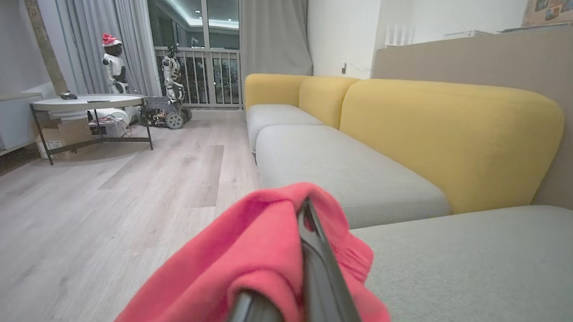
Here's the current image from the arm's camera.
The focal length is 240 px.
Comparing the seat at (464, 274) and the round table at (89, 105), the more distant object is the round table.
